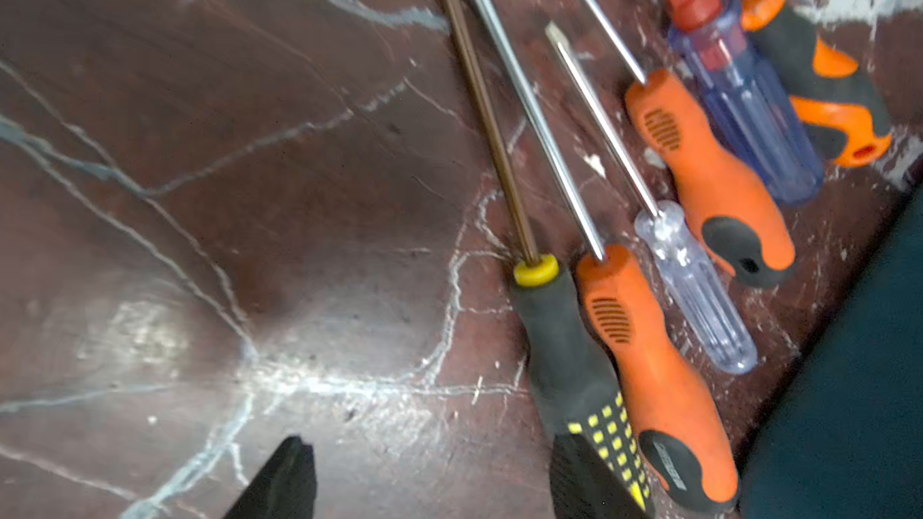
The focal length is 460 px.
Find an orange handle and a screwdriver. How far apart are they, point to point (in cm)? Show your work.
Orange handle: at (685, 447), depth ~ 15.0 cm
Screwdriver: at (838, 104), depth ~ 15.1 cm
Offset in the image plane ~ 11.7 cm
Depth offset = 15.1 - 15.0 = 0.1 cm
Straight-line distance = sqrt(offset in the image plane**2 + depth offset**2) = sqrt(11.7**2 + 0.1**2) = 11.7 cm
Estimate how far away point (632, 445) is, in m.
0.143
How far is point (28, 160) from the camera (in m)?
0.099
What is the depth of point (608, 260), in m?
0.145
